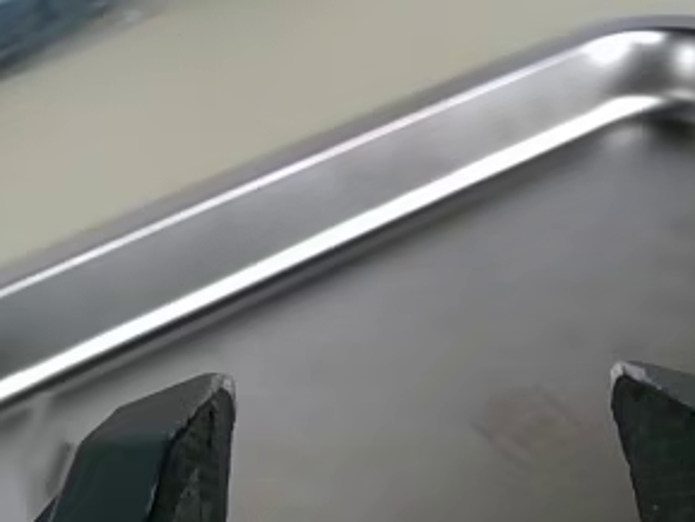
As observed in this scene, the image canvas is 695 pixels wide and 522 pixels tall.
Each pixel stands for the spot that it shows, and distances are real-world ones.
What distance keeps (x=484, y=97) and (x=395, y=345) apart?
0.09 meters

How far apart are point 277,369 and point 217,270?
0.04 m

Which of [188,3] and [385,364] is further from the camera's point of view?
[188,3]

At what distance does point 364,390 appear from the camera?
231 millimetres

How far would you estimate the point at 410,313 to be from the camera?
0.830 feet

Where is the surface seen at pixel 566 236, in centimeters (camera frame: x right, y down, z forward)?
(6.3, -0.7, 27.2)

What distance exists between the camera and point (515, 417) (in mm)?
219

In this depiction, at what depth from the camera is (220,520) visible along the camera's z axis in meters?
0.09

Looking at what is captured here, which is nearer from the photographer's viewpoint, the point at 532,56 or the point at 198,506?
the point at 198,506

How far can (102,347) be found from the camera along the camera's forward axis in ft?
0.81

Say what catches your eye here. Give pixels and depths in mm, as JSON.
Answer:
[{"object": "metal tray", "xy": [359, 236], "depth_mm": 274}]

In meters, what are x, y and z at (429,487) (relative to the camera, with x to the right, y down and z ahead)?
(0.017, 0.049, 0.202)

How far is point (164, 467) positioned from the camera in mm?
72

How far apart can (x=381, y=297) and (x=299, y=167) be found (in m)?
0.04

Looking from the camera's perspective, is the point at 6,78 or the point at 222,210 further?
the point at 6,78

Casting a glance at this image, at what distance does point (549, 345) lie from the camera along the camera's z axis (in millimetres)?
239

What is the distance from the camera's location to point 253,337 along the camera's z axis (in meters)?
0.25
